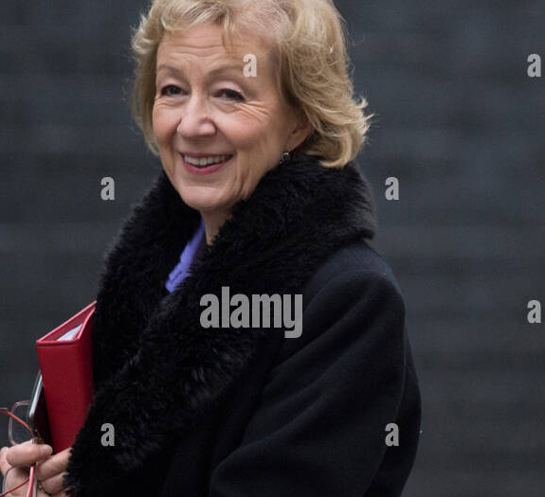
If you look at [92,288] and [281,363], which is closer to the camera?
[281,363]

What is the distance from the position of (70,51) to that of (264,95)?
21.3 feet

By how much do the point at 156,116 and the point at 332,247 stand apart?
0.41 meters

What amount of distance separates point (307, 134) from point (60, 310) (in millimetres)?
6379

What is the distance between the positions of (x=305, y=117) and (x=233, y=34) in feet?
0.80

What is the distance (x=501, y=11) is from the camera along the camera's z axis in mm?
11477

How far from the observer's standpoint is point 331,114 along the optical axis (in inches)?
190

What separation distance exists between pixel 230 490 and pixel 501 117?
7244mm

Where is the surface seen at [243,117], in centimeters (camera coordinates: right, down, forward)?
(-5, -21, 472)

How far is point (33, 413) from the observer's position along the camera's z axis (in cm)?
506

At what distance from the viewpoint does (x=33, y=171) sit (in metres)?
11.1

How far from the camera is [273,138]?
4.81 meters

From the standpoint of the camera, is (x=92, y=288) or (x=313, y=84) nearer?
(x=313, y=84)

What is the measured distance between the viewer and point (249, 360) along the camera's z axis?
457 centimetres

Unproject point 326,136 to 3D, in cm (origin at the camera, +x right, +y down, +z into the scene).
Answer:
(9, -18, 489)

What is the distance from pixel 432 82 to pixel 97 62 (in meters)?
1.31

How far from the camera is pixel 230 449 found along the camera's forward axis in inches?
182

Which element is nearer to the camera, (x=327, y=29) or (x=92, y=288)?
(x=327, y=29)

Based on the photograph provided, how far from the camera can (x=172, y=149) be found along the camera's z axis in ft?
16.1

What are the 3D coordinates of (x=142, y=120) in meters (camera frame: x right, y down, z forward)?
(-0.23, -0.23, 5.32)

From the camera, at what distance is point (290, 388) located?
449cm
